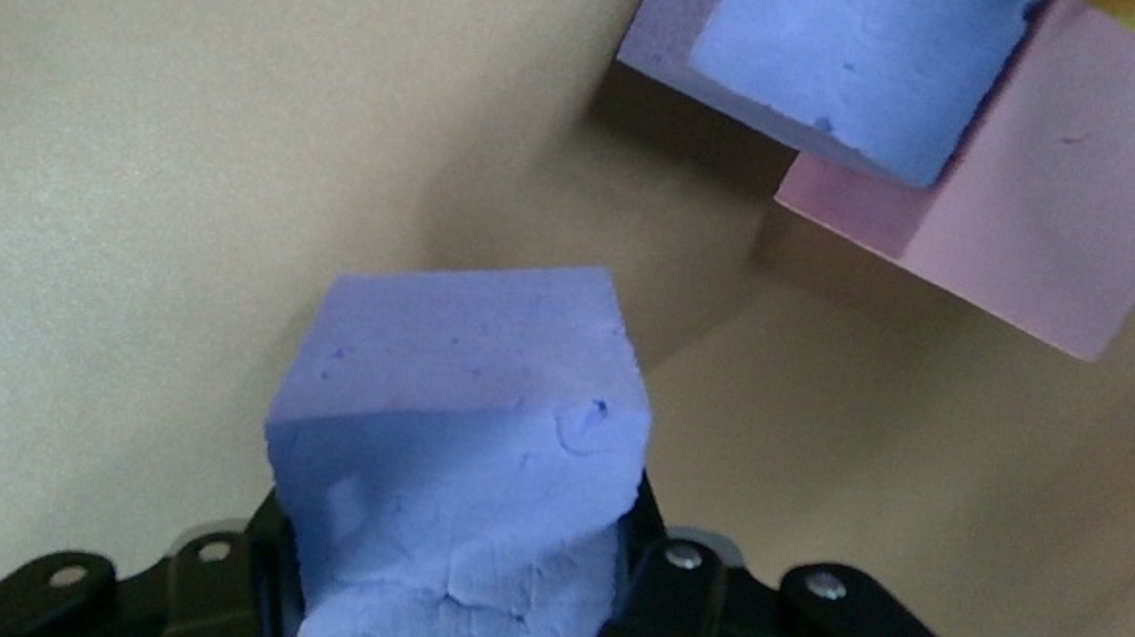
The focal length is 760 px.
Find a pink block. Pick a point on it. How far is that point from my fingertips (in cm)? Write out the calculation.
Where the fingertips would meet: at (468, 507), depth ~ 16.4 cm
Pink block: at (1024, 231), depth ~ 16.1 cm
Forward = object depth - fingertip depth = 16.1 - 16.4 = -0.3 cm
Right of the fingertips ~ 12.0 cm
Down from the fingertips ~ -6.0 cm
Straight-line distance = sqrt(forward**2 + right**2 + down**2) = sqrt((-0.3)**2 + 12.0**2 + (-6.0)**2) = 13.4 cm
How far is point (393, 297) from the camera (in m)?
0.15
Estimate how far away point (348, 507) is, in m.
0.12
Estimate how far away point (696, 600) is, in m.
0.10
